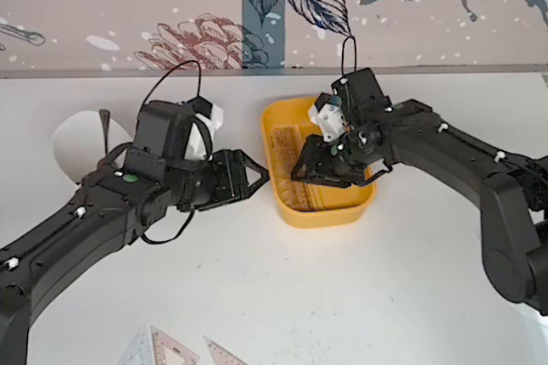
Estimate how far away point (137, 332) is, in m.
0.898
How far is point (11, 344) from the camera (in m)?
0.455
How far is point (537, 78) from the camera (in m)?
1.223
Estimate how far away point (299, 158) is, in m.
0.981
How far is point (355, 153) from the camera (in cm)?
87.7
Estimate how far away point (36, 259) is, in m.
0.520
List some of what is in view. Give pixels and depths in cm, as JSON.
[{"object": "clear long stencil ruler", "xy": [284, 361], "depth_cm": 86.8}]
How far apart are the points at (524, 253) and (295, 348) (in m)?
0.407
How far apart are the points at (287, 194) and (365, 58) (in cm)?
37.6
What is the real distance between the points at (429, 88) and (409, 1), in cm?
17.7
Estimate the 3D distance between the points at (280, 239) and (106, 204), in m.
0.449
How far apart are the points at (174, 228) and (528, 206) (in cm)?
40.3
